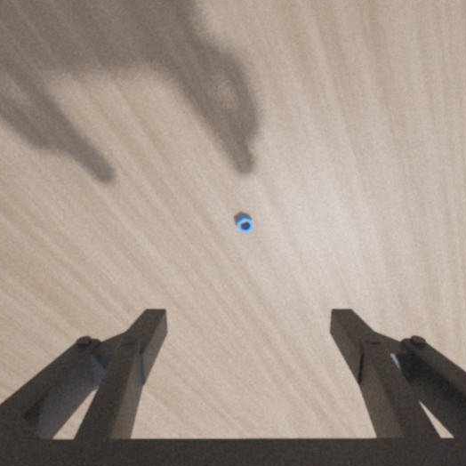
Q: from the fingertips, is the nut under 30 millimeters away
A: No.
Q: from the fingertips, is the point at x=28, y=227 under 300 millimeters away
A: Yes.
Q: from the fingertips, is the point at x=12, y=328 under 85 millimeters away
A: No.
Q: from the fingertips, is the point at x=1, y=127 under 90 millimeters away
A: No.
